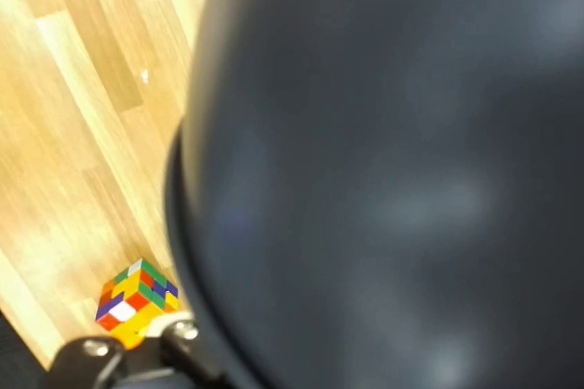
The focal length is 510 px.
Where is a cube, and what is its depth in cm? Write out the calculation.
Pixel: (137, 301)
Opposite edges: (104, 328), (165, 277)
Apparent span = sqrt((165 - 104)^2 + (328 - 277)^2) = 80 px
Physical span ≈ 7.5 cm
Depth = focal length * physical span / apparent span = 510 * 7.5 / 80 = 47.8 cm
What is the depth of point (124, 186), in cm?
47.2
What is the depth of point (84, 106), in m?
0.43
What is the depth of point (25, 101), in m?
0.42
